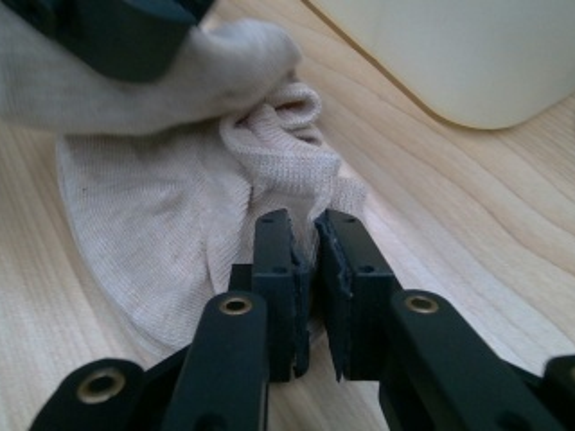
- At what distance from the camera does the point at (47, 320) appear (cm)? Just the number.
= 10.5
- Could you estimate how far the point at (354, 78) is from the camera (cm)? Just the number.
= 15.8
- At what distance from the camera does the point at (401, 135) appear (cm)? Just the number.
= 14.4
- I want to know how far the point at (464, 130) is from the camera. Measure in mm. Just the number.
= 146
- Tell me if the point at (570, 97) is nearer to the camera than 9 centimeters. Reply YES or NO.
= NO
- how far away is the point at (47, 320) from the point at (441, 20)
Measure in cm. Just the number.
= 14.6
